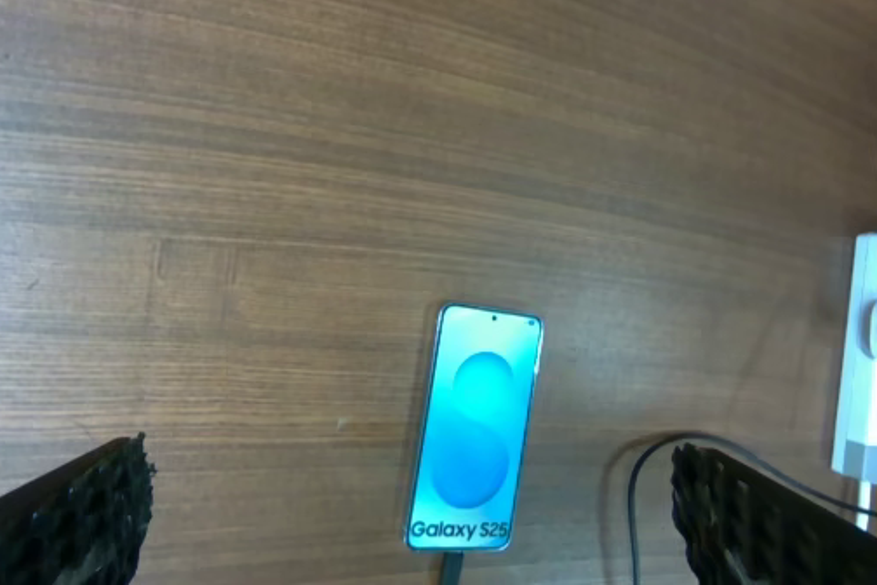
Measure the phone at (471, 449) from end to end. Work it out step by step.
True size: about 14.5 cm
Edge pixels: (456, 548), (493, 309)
Apparent size = sqrt((493 - 456)^2 + (548 - 309)^2) = 242 px
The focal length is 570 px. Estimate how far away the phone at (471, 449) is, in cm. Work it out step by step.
Distance = focal length * true size / apparent size = 570 * 14.5 / 242 = 34.2 cm
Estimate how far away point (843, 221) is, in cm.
47.5
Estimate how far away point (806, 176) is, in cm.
45.7
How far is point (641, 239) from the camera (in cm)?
39.5
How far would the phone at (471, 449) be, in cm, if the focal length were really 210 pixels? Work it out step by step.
Distance = focal length * true size / apparent size = 210 * 14.5 / 242 = 12.6 cm
